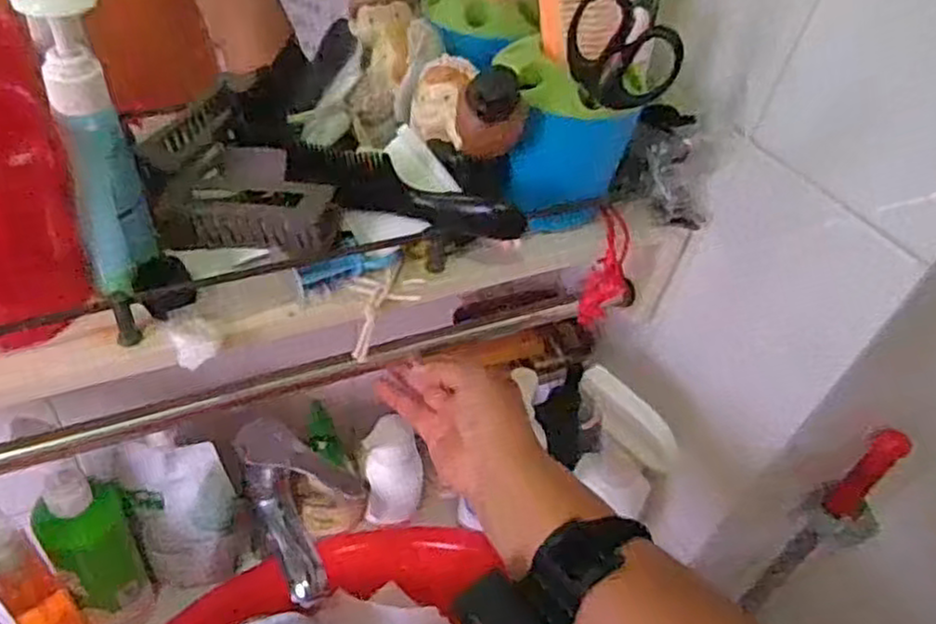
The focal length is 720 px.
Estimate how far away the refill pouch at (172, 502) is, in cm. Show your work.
Edge pixels: (158, 432), (211, 586)
True size ≈ 13.3 cm
Size in pixels = √((211 − 158)² + (586 − 432)²) = 163 px
Distance = focal length × true size ÷ size in pixels = 720 × 13.3 ÷ 163 = 58.7 cm
